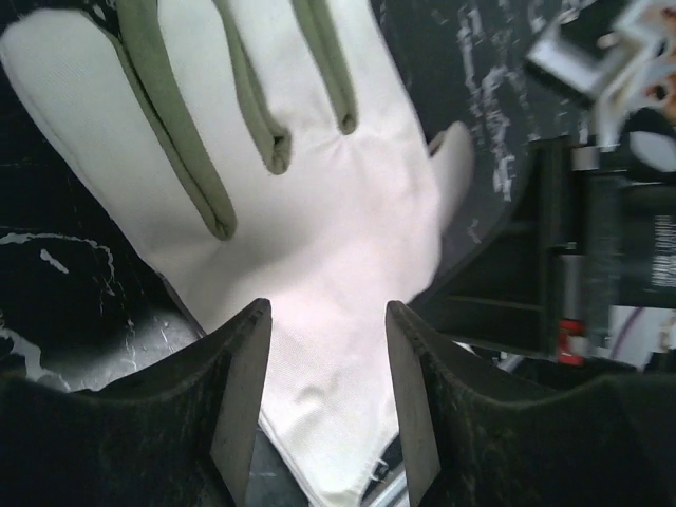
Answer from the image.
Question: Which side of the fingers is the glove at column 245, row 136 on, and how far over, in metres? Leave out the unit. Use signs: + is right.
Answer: -0.035

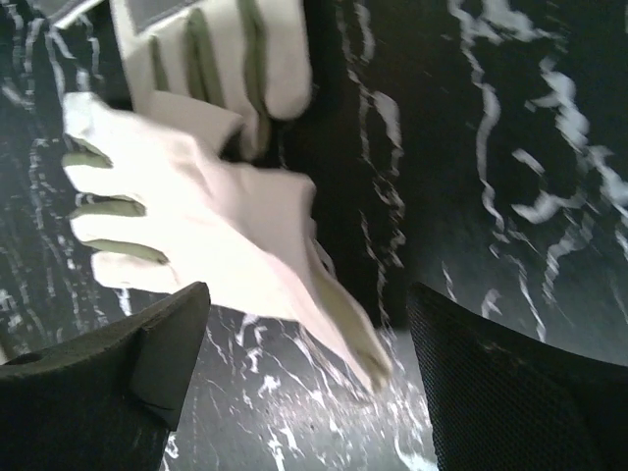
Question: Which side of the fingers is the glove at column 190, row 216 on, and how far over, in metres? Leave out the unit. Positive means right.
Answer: -0.069

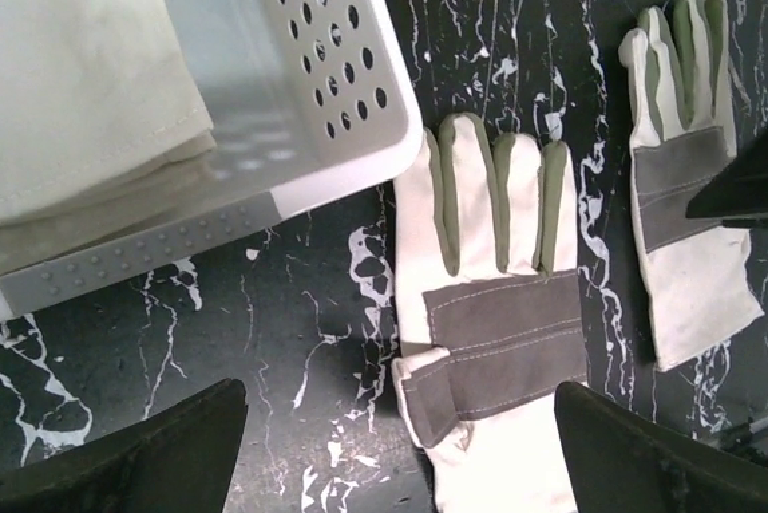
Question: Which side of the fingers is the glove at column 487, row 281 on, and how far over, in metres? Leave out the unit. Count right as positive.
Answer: 0.049

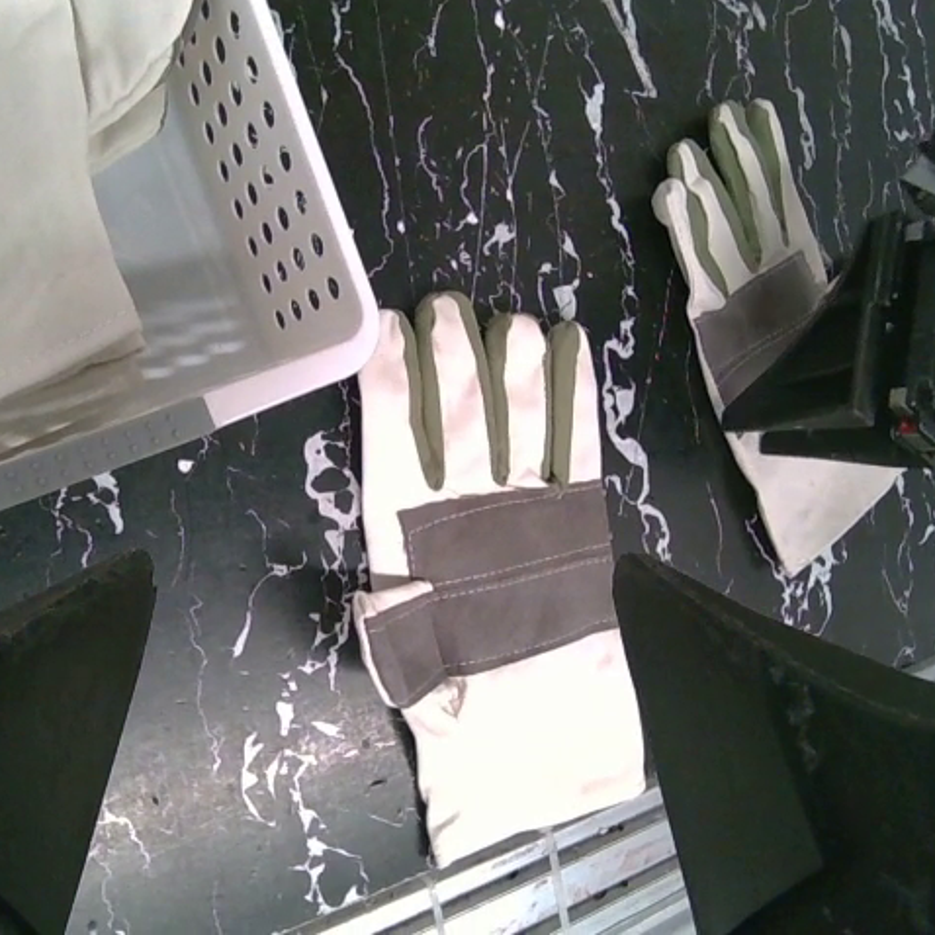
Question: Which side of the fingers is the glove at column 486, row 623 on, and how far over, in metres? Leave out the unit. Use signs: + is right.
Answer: 0.045

